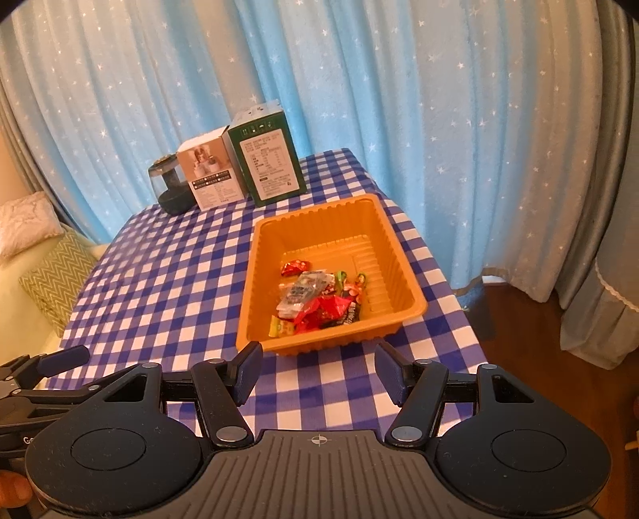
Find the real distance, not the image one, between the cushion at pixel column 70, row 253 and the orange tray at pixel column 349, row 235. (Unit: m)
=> 1.431 m
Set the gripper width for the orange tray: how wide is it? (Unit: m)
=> 0.216 m
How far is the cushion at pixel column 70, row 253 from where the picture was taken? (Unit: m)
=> 1.117 m
